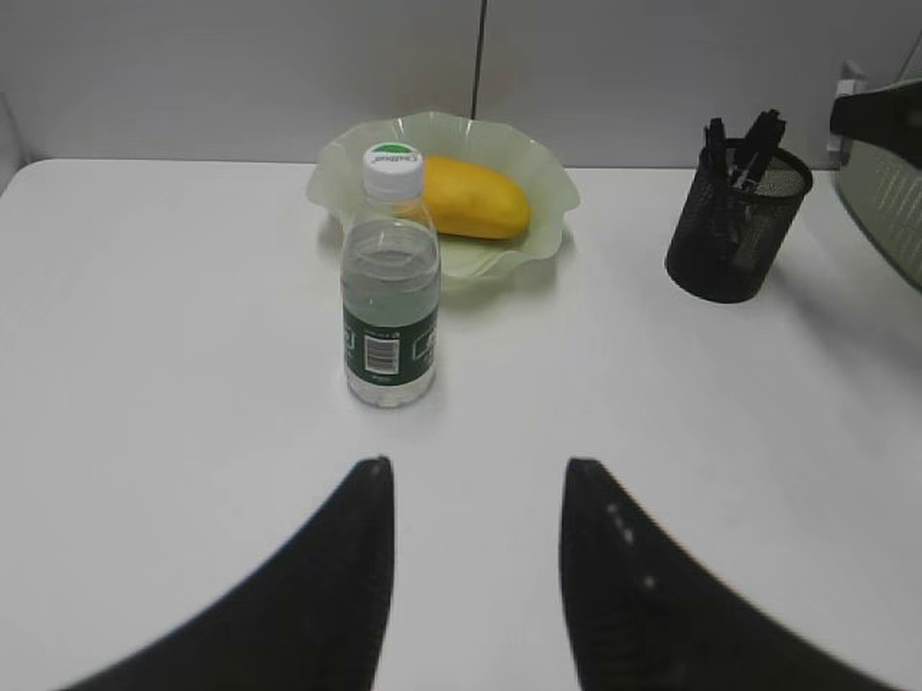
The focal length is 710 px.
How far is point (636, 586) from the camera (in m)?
0.079
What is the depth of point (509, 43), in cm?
60.4
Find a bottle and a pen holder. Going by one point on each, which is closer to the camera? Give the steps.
Bottle: pixel (392, 267), depth ≈ 39.3 cm
Pen holder: pixel (731, 229), depth ≈ 52.3 cm
Compare the depths: 39.3 < 52.3
Closer: bottle
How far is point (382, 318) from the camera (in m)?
0.411
